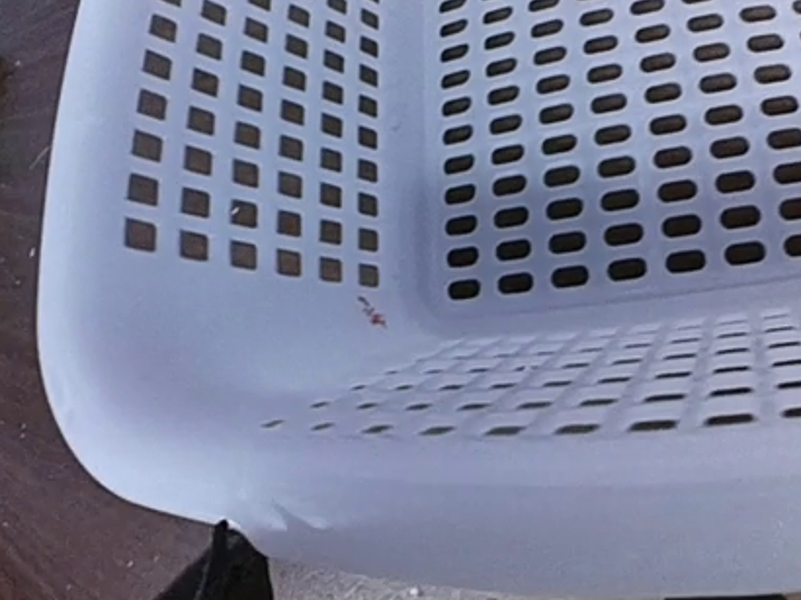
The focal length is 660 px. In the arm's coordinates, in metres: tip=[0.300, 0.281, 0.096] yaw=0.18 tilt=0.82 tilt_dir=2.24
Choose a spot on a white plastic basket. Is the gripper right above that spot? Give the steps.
White plastic basket: at (557, 167)
Going straight down, the gripper lands at: (464, 566)
Offset right in the picture ≈ -0.006 m (measured in the arm's xy plane; from this camera angle, the point appears right of the landing spot)
Offset up in the picture ≈ 0.090 m
Picture right, in the arm's axes = (cos(yaw), sin(yaw)) = (cos(0.18), sin(0.18)) = (0.984, 0.179)
Picture up, in the arm's axes = (-sin(yaw), cos(yaw)) = (-0.179, 0.984)
Move = offset right × picture right + offset up × picture up = -0.006 × (0.984, 0.179) + 0.090 × (-0.179, 0.984) = (-0.022, 0.087) m
Target = tip + move = (0.300, 0.281) + (-0.022, 0.087) = (0.278, 0.368) m
Length of the move = √((-0.022)² + 0.087²) = 0.090 m
Lined up (within 0.02 m)? 0.090 ≥ 0.02, so no
